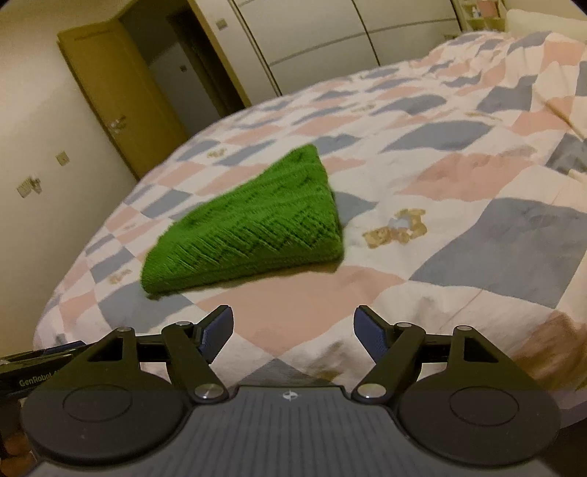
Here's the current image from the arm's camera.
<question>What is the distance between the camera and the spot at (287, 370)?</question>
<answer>Close to 20.7 centimeters.</answer>
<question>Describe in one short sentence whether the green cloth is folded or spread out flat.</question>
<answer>The green cloth is folded.</answer>
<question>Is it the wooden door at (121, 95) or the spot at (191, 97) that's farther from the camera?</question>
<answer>I think the spot at (191, 97).</answer>
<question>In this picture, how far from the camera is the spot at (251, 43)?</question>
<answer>177.8 centimeters or so.</answer>
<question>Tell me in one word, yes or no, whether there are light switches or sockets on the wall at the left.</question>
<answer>Yes</answer>
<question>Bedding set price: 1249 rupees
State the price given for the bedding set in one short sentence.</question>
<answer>The bedding set costs 1249 rupees.</answer>
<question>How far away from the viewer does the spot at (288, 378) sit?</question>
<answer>It's about 20.3 centimeters away.</answer>
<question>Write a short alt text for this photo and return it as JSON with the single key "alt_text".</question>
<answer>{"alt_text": "A gripper's dark fingers in front of a bed with a patterned cover and a green cloth lying on it."}</answer>
